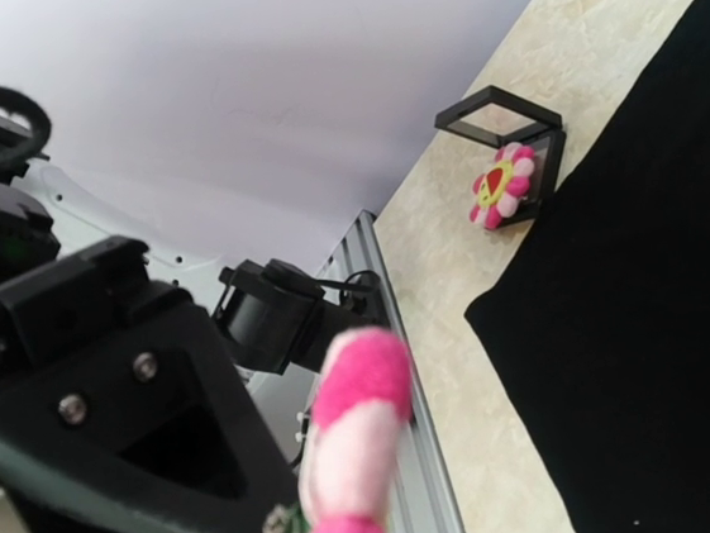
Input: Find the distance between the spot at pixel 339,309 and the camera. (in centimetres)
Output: 55.7
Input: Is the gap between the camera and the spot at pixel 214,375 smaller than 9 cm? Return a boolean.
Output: False
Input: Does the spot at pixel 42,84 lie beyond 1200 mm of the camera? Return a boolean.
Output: False
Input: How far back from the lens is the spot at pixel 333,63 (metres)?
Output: 0.658
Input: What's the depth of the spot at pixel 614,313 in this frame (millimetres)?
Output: 345
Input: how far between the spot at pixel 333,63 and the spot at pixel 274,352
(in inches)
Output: 12.7
